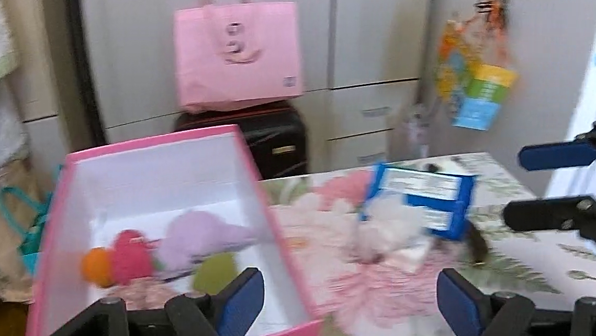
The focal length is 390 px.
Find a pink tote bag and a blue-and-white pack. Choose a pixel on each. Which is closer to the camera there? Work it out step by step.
Pink tote bag: pixel (238, 55), depth: about 90.6 cm
Blue-and-white pack: pixel (445, 193), depth: about 43.9 cm
Compare the depths: 43.9 < 90.6
Answer: blue-and-white pack
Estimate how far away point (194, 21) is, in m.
0.857
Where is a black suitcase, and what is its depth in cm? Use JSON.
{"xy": [273, 129], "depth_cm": 95.8}
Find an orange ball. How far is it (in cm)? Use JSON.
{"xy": [96, 266], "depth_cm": 33.1}
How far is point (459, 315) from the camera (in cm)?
11.5
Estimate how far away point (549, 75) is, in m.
0.801
